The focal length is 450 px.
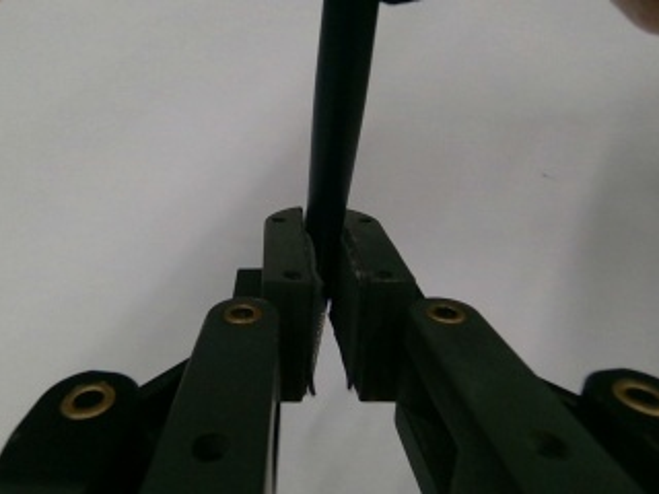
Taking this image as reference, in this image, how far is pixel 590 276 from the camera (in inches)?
7.66

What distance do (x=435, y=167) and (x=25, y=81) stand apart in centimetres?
24.0

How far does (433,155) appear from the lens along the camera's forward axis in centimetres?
23.4

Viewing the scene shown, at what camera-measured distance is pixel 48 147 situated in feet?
0.707

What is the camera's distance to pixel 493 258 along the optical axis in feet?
0.643

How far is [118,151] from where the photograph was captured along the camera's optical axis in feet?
0.713

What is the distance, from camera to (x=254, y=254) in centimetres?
18.6

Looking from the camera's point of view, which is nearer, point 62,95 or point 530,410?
point 530,410

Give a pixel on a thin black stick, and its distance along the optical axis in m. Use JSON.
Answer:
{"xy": [336, 103], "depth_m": 0.080}

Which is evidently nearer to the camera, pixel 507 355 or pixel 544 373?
pixel 507 355

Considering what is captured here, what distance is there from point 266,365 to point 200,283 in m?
0.119

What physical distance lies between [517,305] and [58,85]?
26.9 centimetres

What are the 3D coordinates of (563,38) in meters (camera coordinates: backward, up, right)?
(-0.322, 0.144, 0.160)

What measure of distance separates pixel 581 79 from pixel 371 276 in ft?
0.909

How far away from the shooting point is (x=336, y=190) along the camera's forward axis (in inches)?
3.61

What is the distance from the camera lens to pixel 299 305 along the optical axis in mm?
82

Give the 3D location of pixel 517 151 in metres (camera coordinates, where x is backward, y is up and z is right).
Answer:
(-0.242, 0.050, 0.097)

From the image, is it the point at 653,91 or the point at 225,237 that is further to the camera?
the point at 653,91
